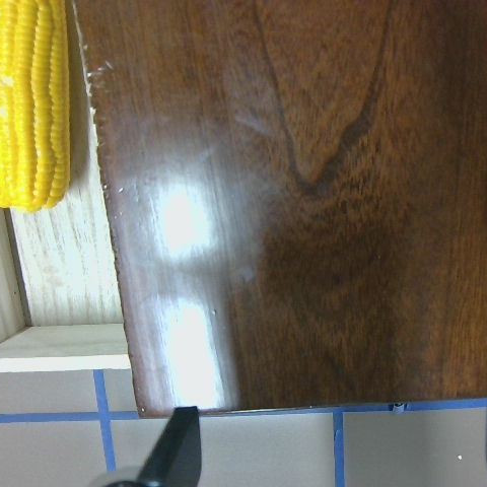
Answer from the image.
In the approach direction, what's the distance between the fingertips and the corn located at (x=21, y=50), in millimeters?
~112mm.

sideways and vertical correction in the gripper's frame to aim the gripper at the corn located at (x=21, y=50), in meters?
Left: 0.167m, then up: 0.152m.

